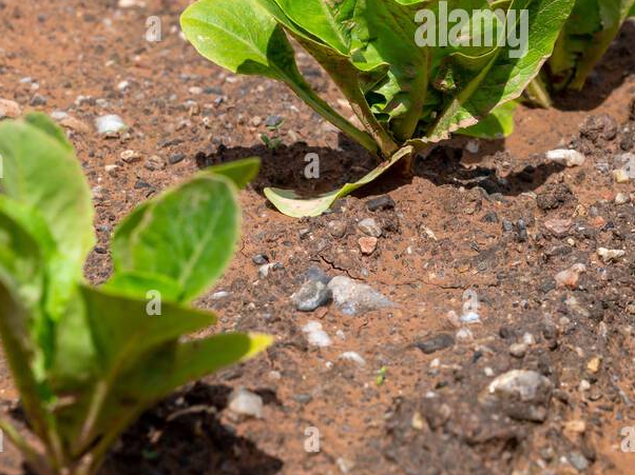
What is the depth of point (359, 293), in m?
2.469
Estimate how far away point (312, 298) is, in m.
2.443
